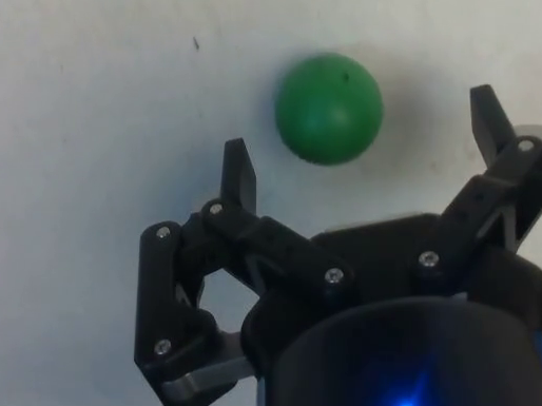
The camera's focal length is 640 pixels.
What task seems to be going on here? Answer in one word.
Grasping
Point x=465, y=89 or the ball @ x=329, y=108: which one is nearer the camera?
The ball @ x=329, y=108
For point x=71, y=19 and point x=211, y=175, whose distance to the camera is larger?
Point x=211, y=175
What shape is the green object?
The green object is round, like a sphere.
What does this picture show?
A black robotic gripper with its fingers open is positioned near a green ball on a plain, light-coloured surface.
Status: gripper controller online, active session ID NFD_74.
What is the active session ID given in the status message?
NFD_74
